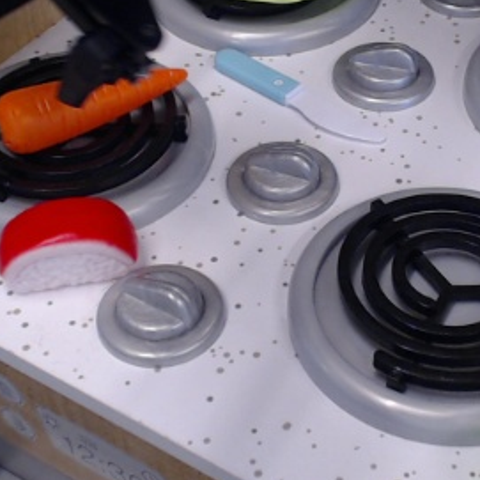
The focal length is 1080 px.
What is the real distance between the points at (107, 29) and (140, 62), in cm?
1.8
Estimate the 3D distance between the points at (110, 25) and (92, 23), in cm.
1.0
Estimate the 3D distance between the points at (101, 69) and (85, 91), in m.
0.019
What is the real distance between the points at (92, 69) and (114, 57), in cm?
1.0
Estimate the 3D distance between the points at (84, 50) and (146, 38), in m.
0.028
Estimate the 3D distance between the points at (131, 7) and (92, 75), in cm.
3.2
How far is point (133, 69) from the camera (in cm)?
41.5
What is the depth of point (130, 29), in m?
0.400
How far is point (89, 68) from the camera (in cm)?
41.7
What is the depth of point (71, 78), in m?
0.432
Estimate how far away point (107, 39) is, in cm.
41.2
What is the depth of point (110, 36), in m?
0.411
